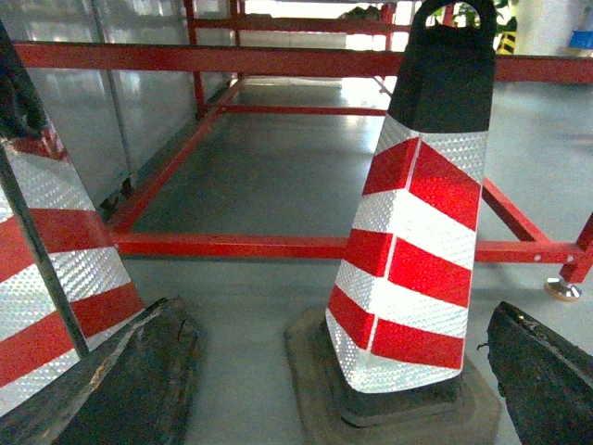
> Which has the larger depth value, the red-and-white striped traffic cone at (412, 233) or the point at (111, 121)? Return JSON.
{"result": "point at (111, 121)"}
